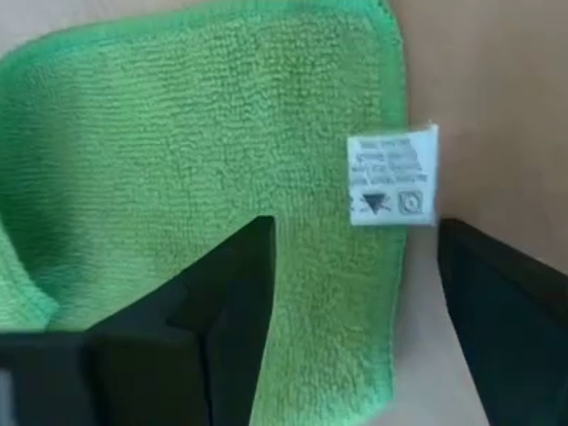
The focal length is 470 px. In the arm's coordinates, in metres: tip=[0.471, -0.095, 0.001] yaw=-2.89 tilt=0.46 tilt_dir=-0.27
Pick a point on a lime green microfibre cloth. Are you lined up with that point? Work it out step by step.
Lime green microfibre cloth: at (177, 157)
Spot straight below the gripper: (364, 243)
Error right in the image ≈ -0.053 m
Error up in the image ≈ 0.019 m
Image right, in the arm's axes = (cos(yaw), sin(yaw)) = (cos(-2.89), sin(-2.89)) = (-0.969, -0.249)
Image up, in the arm's axes = (-sin(yaw), cos(yaw)) = (0.249, -0.969)
Move = error right × image right + error up × image up = -0.053 × (-0.969, -0.249) + 0.019 × (0.249, -0.969) = (0.056, -0.005) m
Target = tip + move = (0.471, -0.095) + (0.056, -0.005) = (0.527, -0.100) m
Distance to move = √(0.056² + (-0.005)²) = 0.056 m
Lined up (within 0.02 m)? 0.056 ≥ 0.02, so no
